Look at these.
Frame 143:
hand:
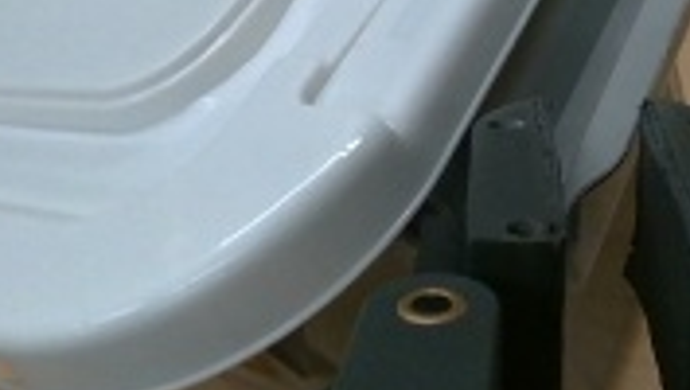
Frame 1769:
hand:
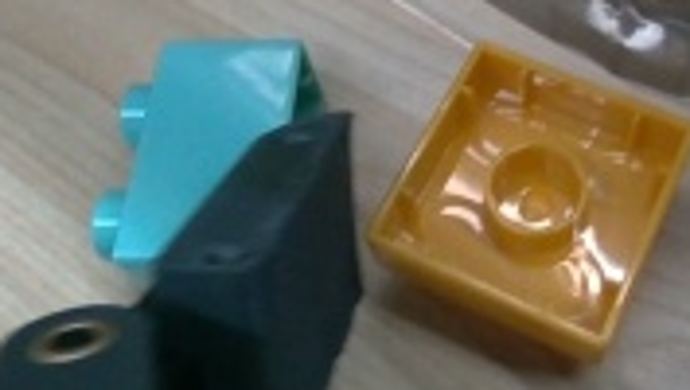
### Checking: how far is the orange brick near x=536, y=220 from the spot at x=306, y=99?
0.037 m

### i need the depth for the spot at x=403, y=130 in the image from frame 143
0.095 m

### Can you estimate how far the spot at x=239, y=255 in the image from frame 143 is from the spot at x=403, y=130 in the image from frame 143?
0.022 m

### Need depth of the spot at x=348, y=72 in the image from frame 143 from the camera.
0.106 m

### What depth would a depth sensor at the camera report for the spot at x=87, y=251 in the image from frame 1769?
0.127 m

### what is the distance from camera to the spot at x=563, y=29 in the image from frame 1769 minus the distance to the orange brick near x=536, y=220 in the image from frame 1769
0.020 m

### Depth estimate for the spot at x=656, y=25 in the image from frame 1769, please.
0.121 m

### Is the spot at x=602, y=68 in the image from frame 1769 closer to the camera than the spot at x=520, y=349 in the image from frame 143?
No

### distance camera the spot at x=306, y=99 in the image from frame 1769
0.121 m

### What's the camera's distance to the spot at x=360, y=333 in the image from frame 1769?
0.114 m

